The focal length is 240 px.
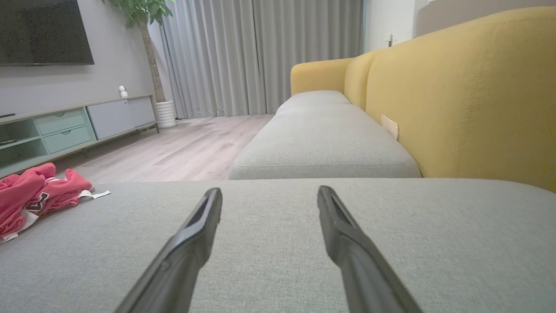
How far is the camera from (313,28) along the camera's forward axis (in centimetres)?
355.5

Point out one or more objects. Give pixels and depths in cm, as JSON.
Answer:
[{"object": "grey curtains", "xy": [256, 46], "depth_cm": 372.9}, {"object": "white ribbed pot", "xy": [165, 114], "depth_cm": 341.1}, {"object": "long low cabinet", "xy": [54, 128], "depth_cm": 182.0}, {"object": "tall leafy plant", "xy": [136, 2], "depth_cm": 298.1}]

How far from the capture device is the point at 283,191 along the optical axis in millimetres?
430

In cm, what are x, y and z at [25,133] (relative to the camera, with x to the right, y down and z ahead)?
(-192.9, -18.1, 166.3)

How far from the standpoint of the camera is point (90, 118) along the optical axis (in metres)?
2.132

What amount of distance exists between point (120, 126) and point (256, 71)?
216.3 centimetres

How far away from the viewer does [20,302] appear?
0.744 feet

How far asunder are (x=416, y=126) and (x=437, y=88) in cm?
14.8

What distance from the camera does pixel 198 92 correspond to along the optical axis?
408.8 centimetres

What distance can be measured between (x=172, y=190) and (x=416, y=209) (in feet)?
1.437

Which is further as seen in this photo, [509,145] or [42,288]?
[509,145]

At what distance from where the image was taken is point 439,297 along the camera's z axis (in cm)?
20.9

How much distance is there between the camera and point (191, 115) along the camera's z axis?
4236 mm

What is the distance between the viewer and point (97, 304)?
222 mm

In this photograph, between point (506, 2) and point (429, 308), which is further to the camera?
point (506, 2)

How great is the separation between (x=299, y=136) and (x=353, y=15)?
10.985 ft

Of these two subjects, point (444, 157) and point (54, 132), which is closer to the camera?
point (444, 157)

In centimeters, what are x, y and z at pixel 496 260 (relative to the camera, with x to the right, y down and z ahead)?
(23.4, 11.0, 24.6)
